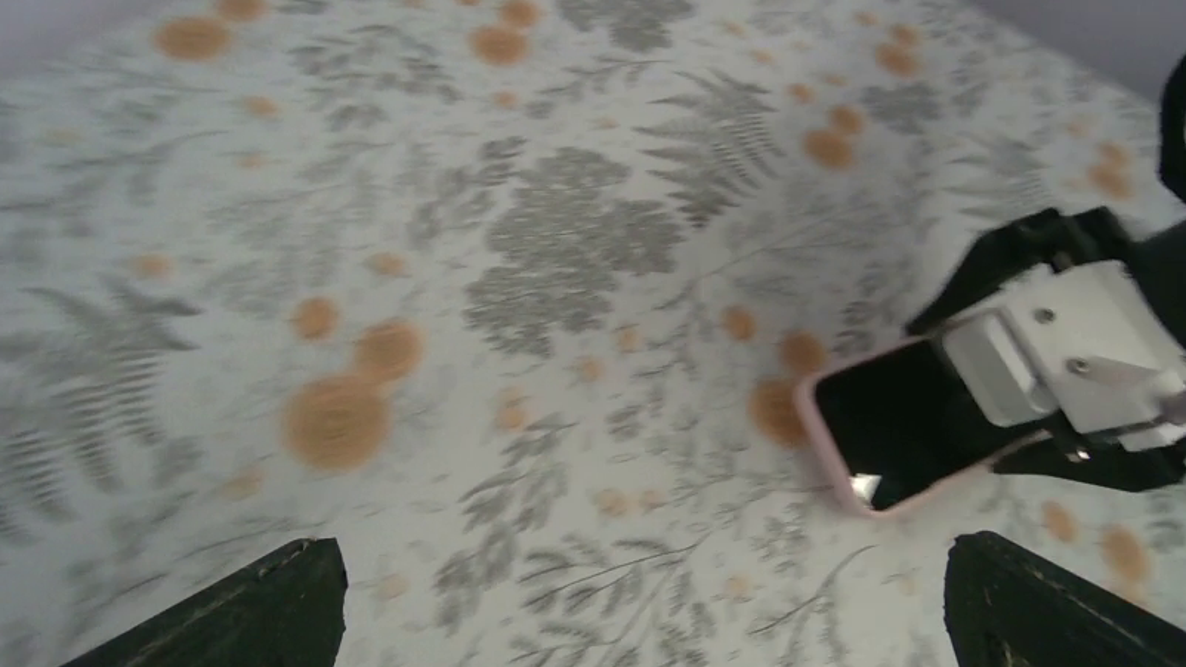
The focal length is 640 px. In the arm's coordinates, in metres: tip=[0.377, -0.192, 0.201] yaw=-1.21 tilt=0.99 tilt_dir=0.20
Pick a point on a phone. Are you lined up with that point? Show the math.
Phone: at (902, 425)
Spot straight below the gripper: (530, 665)
Gap right in the picture: about 0.177 m
Gap up in the picture: about 0.110 m
Picture right, in the arm's axes = (cos(yaw), sin(yaw)) = (cos(-1.21), sin(-1.21)) = (0.353, -0.936)
Picture up, in the arm's axes = (-sin(yaw), cos(yaw)) = (0.936, 0.353)
Move = gap right * picture right + gap up * picture up = 0.177 * (0.353, -0.936) + 0.110 * (0.936, 0.353) = (0.165, -0.127) m
Goal = tip + move = (0.377, -0.192) + (0.165, -0.127) = (0.542, -0.319) m
Length of the move = sqrt(0.165^2 + (-0.127)^2) = 0.208 m
Lined up (within 0.02 m)? 0.208 >= 0.02, so no
